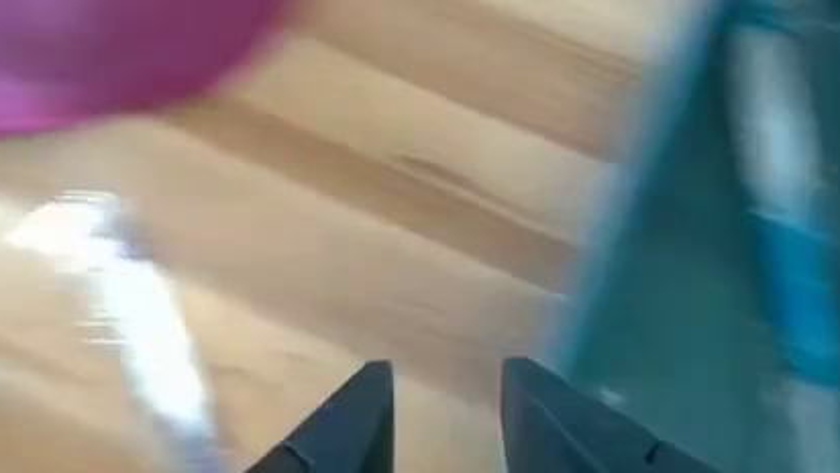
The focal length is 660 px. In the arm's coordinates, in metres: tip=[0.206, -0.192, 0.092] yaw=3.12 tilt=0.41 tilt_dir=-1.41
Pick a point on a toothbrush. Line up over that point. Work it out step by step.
Toothbrush: pixel (777, 145)
Spot straight below the gripper: (455, 339)
Offset right in the picture ≈ 0.101 m
Offset up in the picture ≈ 0.060 m
Picture right, in the arm's axes = (cos(yaw), sin(yaw)) = (cos(3.12), sin(3.12)) = (-1.000, 0.022)
Picture up, in the arm's axes = (-sin(yaw), cos(yaw)) = (-0.022, -1.000)
Move = offset right * picture right + offset up * picture up = 0.101 * (-1.000, 0.022) + 0.060 * (-0.022, -1.000) = (-0.102, -0.058) m
New position = tip + move = (0.206, -0.192) + (-0.102, -0.058) = (0.104, -0.250) m
Length of the move = sqrt((-0.102)^2 + (-0.058)^2) = 0.117 m
Lined up to begin with (within 0.02 m)? 0.117 >= 0.02, so no
